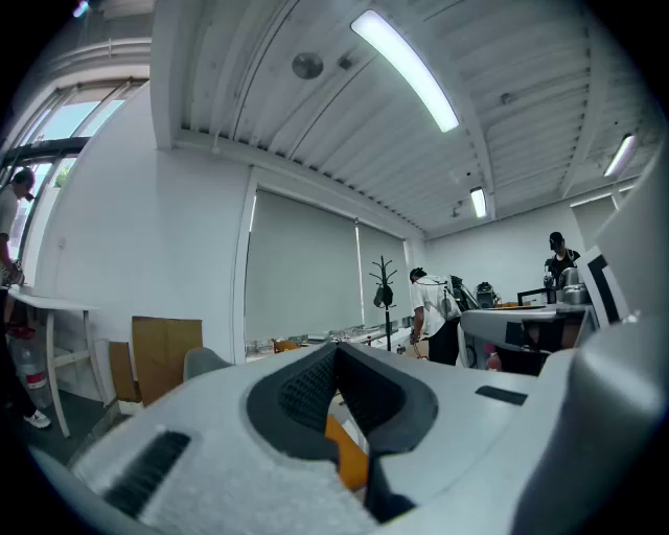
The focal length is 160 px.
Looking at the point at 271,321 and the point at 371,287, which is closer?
the point at 271,321

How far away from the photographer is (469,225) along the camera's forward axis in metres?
3.01

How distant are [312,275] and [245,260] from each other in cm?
83.4

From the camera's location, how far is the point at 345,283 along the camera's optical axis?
2.26m

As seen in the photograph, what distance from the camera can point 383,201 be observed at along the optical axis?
2639 millimetres

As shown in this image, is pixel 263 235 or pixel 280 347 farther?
pixel 263 235

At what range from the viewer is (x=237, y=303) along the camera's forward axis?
1.23 m

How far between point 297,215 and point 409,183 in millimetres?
1787

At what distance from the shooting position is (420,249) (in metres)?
3.72

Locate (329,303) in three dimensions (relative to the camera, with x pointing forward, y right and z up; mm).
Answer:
(2035, -45, -472)

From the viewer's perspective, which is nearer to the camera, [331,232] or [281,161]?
[281,161]

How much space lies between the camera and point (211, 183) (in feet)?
3.98

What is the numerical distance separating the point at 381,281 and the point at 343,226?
3.977 feet

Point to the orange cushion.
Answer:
(348, 456)

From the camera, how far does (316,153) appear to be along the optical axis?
5.356ft

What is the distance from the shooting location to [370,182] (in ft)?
7.12

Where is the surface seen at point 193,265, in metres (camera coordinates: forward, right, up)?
(1.057, -1.160, 0.016)

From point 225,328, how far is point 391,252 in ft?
10.08
